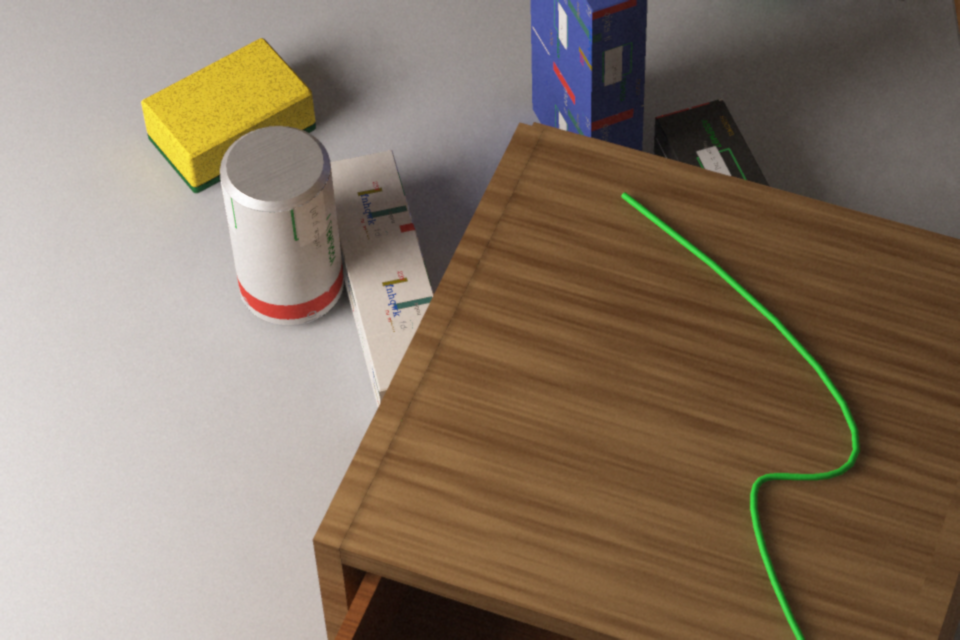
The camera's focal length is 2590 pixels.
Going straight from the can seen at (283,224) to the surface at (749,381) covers 1.1 ft.
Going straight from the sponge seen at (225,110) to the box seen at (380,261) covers 0.5 ft.
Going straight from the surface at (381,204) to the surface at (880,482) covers 1.5 ft.
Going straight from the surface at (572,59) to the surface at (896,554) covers 1.5 ft.
